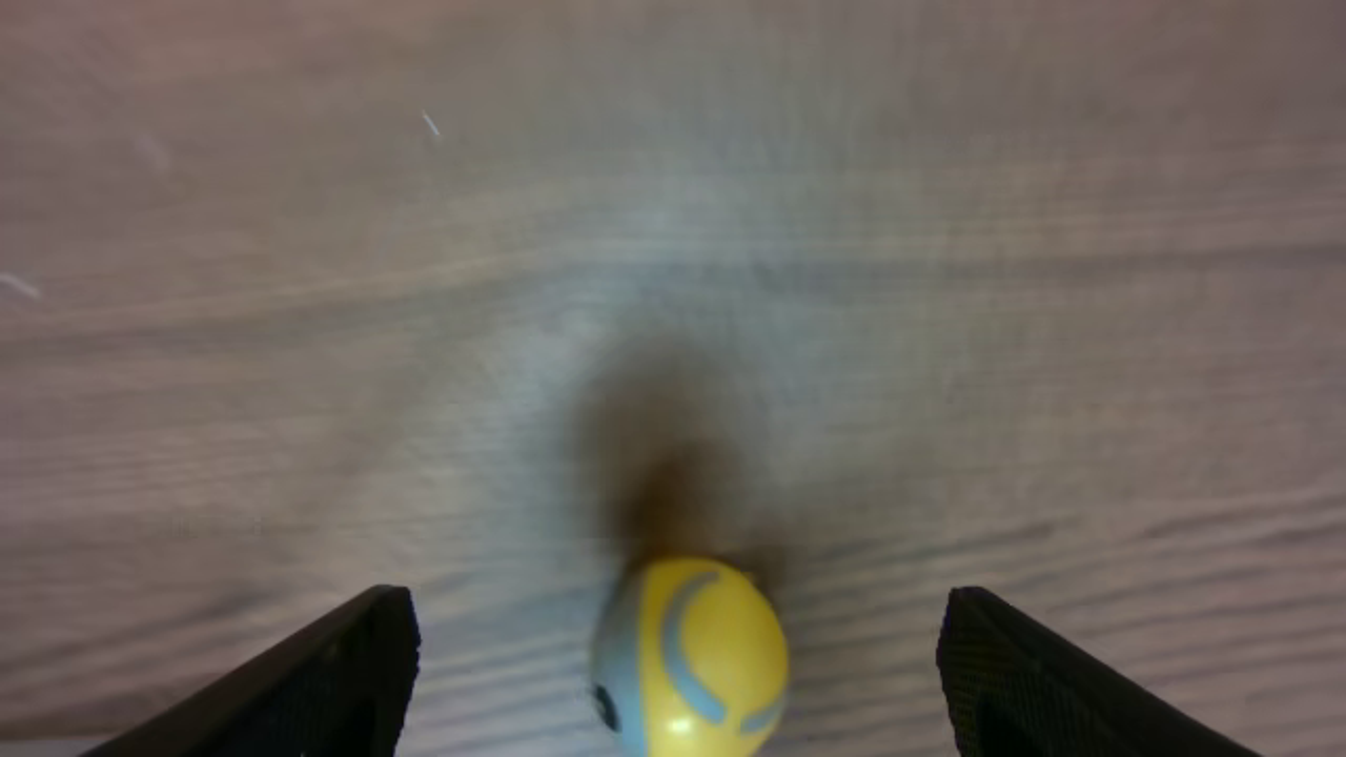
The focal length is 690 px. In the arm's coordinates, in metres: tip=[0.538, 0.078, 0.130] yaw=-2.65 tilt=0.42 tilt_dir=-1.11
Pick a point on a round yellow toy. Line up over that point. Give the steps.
Round yellow toy: at (688, 642)
Going straight down, the gripper lands at: (662, 475)
Gap right in the picture ≈ 0.008 m
Gap up in the picture ≈ -0.035 m
Picture right, in the arm's axes = (cos(yaw), sin(yaw)) = (cos(-2.65), sin(-2.65)) = (-0.882, -0.472)
Picture up, in the arm's axes = (-sin(yaw), cos(yaw)) = (0.472, -0.882)
Move = gap right * picture right + gap up * picture up = 0.008 * (-0.882, -0.472) + (-0.035) * (0.472, -0.882) = (-0.024, 0.027) m
Target = tip + move = (0.538, 0.078) + (-0.024, 0.027) = (0.514, 0.105) m
Length of the move = sqrt((-0.024)^2 + 0.027^2) = 0.036 m
Lined up before the move (within 0.02 m)? 0.036 >= 0.02, so no
